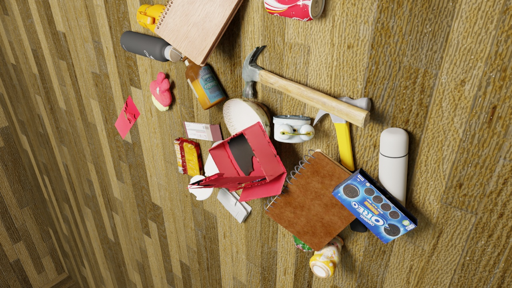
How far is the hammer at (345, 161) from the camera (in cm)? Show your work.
Opposite edges: (358, 98), (353, 231)
Physical size parallel to the image plane ≈ 28.9 cm
Size in the image = √((358 − 353)² + (231 − 98)²) = 133 px
Focal length ≈ 370 px
Depth = focal length × physical size ÷ size in the image = 370 × 28.9 ÷ 133 = 80.4 cm
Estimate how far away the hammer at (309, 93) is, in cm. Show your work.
Opposite edges: (243, 80), (369, 112)
Physical size parallel to the image plane ≈ 27.4 cm
Size in the image = √((369 − 243)² + (112 − 80)²) = 130 px
Depth = focal length × physical size ÷ size in the image = 370 × 27.4 ÷ 130 = 78.0 cm
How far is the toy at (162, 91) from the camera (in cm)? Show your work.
Opposite edges: (159, 72), (164, 111)
Physical size parallel to the image plane ≈ 11.9 cm
Size in the image = √((164 − 159)² + (111 − 72)²) = 39 px
Depth = focal length × physical size ÷ size in the image = 370 × 11.9 ÷ 39 = 112.9 cm
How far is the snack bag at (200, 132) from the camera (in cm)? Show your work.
Opposite edges: (185, 130), (221, 133)
Physical size parallel to the image plane ≈ 10.6 cm
Size in the image = √((221 − 185)² + (133 − 130)²) = 36 px
Depth = focal length × physical size ÷ size in the image = 370 × 10.6 ÷ 36 = 108.9 cm
